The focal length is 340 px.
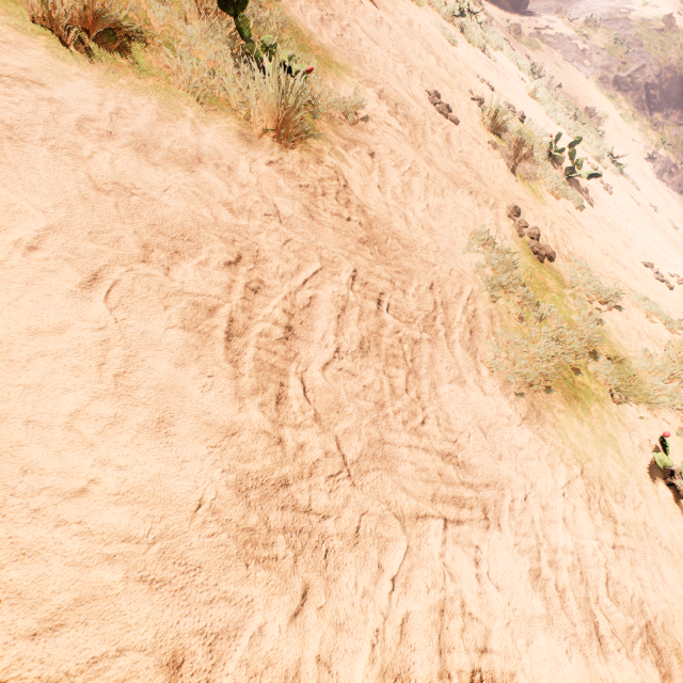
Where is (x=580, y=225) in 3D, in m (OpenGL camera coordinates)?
(4.08, 1.98, -5.84)

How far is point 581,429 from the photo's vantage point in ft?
8.43

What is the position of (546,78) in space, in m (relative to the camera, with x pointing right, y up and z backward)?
(8.64, 11.06, -14.36)

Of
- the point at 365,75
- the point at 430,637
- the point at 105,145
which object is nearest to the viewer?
the point at 430,637

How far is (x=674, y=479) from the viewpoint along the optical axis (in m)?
2.74

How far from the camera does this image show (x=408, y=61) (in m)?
5.12

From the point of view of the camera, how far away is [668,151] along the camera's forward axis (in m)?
23.6

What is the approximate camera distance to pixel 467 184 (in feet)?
12.9

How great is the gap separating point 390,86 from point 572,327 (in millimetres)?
3451

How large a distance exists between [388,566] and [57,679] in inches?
39.2

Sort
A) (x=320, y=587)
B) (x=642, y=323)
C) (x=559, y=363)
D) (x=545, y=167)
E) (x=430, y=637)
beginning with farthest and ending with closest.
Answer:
1. (x=545, y=167)
2. (x=642, y=323)
3. (x=559, y=363)
4. (x=430, y=637)
5. (x=320, y=587)

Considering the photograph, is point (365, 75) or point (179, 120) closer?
point (179, 120)

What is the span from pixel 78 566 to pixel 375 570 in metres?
0.93

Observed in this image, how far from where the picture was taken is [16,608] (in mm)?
815

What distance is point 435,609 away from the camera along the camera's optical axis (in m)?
1.30

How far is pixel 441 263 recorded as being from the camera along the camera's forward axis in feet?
8.69

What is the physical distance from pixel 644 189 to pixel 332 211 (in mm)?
21056

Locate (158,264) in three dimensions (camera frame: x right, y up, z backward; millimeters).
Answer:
(-776, 328, -1448)

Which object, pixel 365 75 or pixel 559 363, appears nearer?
pixel 559 363

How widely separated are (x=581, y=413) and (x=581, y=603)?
4.54ft

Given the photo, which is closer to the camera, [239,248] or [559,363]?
[239,248]

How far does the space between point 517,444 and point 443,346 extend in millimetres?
735

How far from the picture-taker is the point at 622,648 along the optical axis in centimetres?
170
